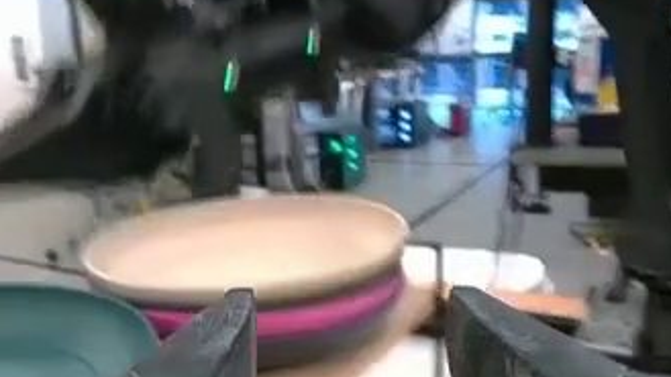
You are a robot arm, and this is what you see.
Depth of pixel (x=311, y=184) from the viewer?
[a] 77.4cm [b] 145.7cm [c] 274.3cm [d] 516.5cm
d
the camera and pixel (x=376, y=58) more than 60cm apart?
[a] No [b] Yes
a
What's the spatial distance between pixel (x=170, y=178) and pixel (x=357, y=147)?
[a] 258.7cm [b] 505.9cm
b
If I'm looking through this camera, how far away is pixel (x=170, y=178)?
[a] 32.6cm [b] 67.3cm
a
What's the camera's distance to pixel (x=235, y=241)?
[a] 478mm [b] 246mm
a
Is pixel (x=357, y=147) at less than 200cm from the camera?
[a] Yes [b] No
b
